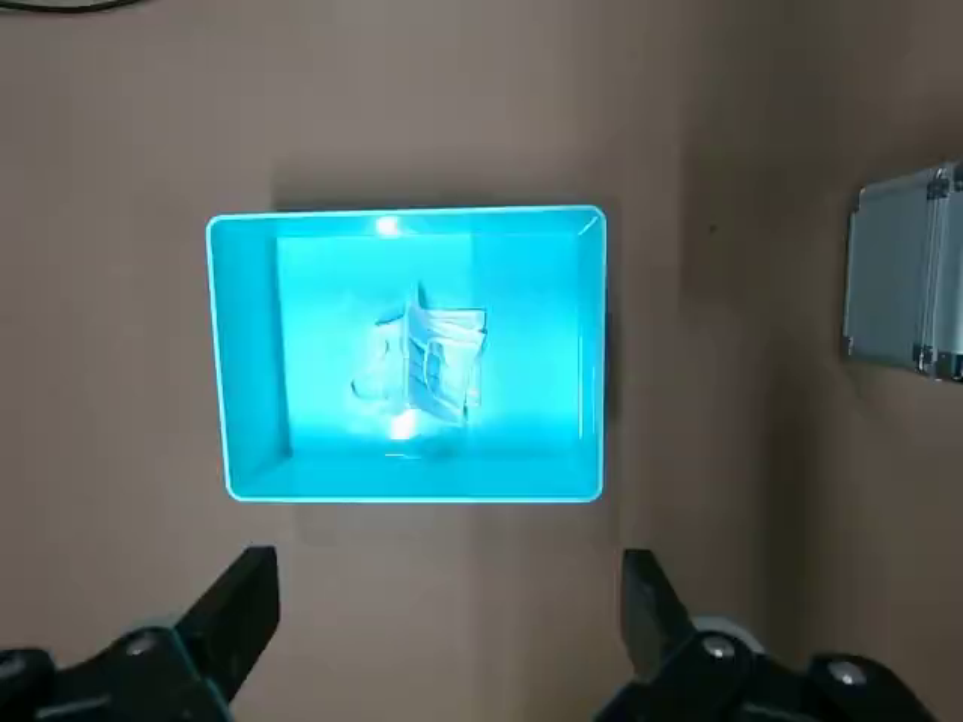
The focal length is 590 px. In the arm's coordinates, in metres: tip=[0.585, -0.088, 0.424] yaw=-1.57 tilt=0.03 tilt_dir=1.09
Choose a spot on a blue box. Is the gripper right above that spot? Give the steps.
Blue box: at (410, 354)
Going straight down, the gripper lands at: (494, 372)
Offset right in the image ≈ -0.080 m
Offset up in the image ≈ 0.019 m
Image right, in the arm's axes = (cos(yaw), sin(yaw)) = (cos(-1.57), sin(-1.57)) = (0.001, -1.000)
Image up, in the arm's axes = (-sin(yaw), cos(yaw)) = (1.000, 0.001)
Move = offset right × image right + offset up × image up = -0.080 × (0.001, -1.000) + 0.019 × (1.000, 0.001) = (0.019, 0.080) m
Goal = tip + move = (0.585, -0.088) + (0.019, 0.080) = (0.604, -0.008) m
Distance to move = √(0.019² + 0.080²) = 0.082 m
Lined up (within 0.02 m)? 0.082 ≥ 0.02, so no
